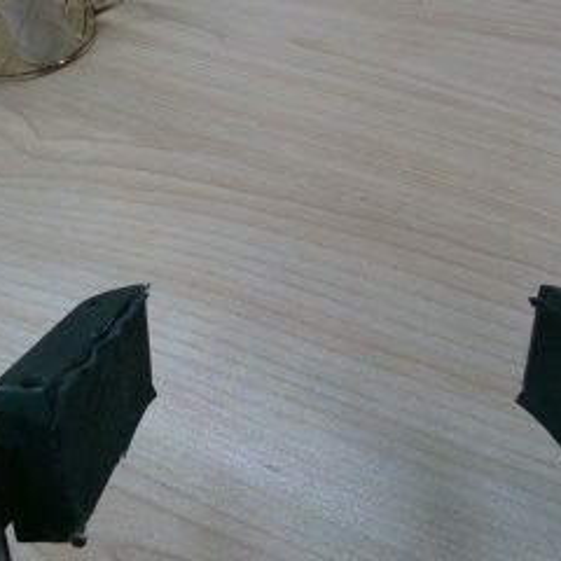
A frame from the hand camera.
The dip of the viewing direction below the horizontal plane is 56°.
